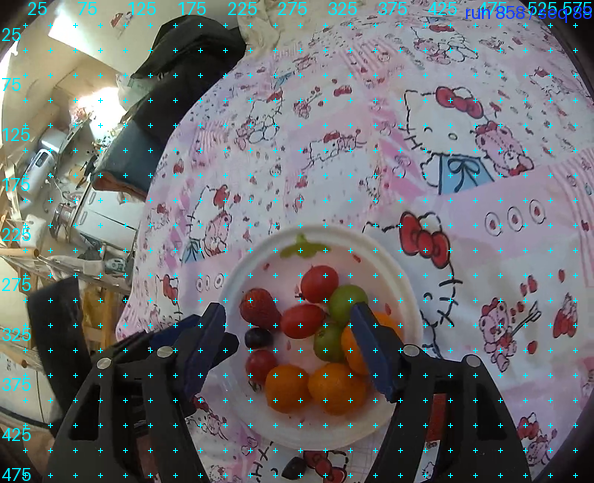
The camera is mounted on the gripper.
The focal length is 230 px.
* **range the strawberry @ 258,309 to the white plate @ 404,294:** 0.13 metres.
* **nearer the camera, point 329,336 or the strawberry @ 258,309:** Point 329,336.
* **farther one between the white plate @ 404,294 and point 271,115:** Point 271,115.
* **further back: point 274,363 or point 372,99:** Point 372,99.
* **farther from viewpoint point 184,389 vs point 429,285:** Point 429,285.
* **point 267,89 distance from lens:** 0.38 metres.
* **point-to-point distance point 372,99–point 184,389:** 0.30 metres.
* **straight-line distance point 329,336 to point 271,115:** 0.33 metres.
